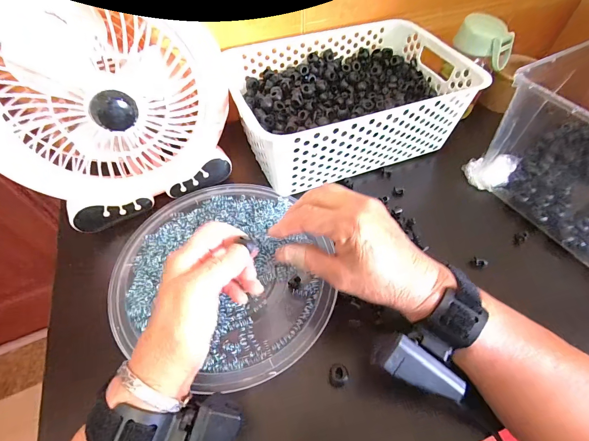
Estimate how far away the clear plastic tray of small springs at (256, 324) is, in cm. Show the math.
Opposite edges: (107, 293), (336, 291)
True size: about 25.5 cm
Size in the image = sqrt((336 - 107)^2 + (293 - 291)^2) = 229 px
Focal length: about 310 px
Distance = focal length * true size / size in the image = 310 * 25.5 / 229 = 34.5 cm
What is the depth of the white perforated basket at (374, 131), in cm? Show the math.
Opposite edges: (250, 148), (490, 74)
True size: about 35.9 cm
Size in the image = sqrt((490 - 250)^2 + (148 - 74)^2) = 251 px
Distance = focal length * true size / size in the image = 310 * 35.9 / 251 = 44.3 cm
